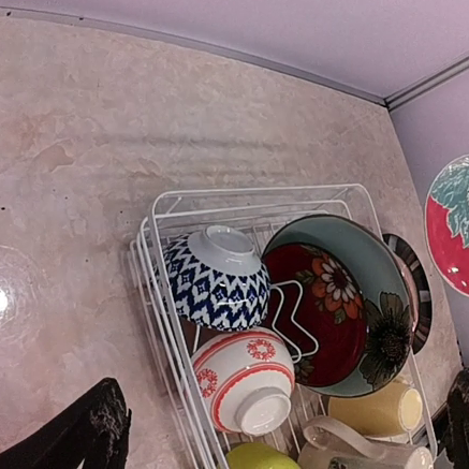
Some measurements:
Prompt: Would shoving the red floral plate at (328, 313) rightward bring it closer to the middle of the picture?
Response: No.

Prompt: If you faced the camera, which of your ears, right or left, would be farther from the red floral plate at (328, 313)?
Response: Right.

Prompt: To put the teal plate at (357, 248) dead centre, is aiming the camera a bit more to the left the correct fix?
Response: No.

